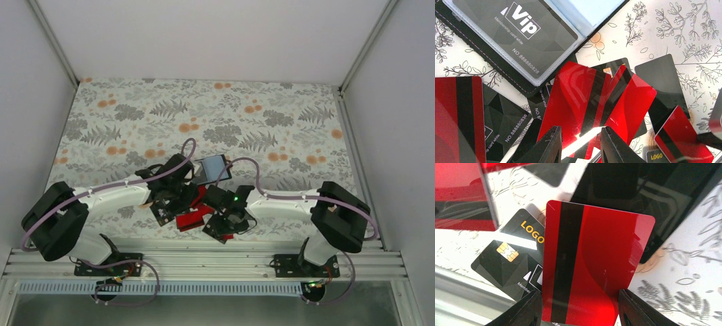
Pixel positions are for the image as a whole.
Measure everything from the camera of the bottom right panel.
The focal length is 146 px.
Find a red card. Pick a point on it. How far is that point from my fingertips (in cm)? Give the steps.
Where the fingertips would meet: at (582, 297), depth ≈ 9.5 cm
Red card: at (593, 265), depth ≈ 8.3 cm
Forward = object depth − fingertip depth = 8.3 − 9.5 = -1.2 cm
Right of the fingertips ≈ 0.6 cm
Down from the fingertips ≈ -2.3 cm
Straight-line distance = √(forward² + right² + down²) = √((-1.2)² + 0.6² + (-2.3)²) = 2.7 cm
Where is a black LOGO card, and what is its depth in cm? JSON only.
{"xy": [507, 261], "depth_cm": 9.2}
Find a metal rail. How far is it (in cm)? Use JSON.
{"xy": [455, 292], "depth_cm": 11.5}
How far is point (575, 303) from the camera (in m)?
0.098
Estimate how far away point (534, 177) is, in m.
0.069
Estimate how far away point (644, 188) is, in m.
0.064
